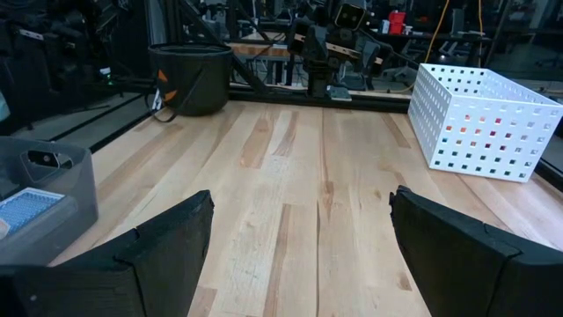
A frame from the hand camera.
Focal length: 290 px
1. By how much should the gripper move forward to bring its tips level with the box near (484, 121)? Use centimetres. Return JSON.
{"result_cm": 30.7}
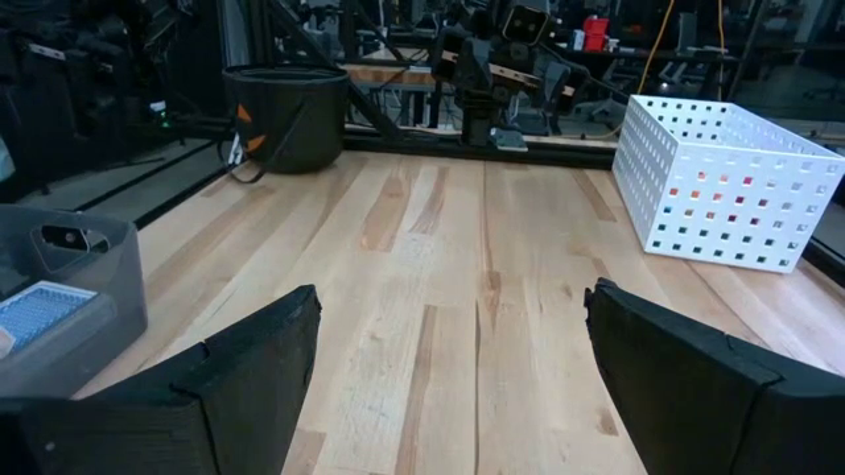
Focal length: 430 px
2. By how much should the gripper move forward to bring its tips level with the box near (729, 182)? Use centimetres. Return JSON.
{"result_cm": 30.7}
